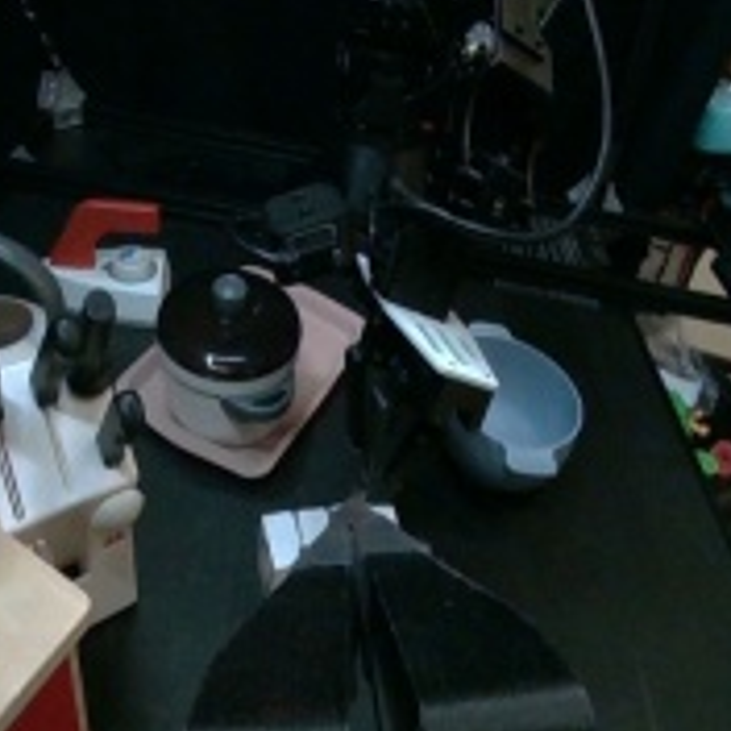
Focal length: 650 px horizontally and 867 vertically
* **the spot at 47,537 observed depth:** 33.8 cm
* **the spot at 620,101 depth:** 88.3 cm
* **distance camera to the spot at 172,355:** 49.3 cm
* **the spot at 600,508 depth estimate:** 55.0 cm
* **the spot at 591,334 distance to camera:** 73.3 cm
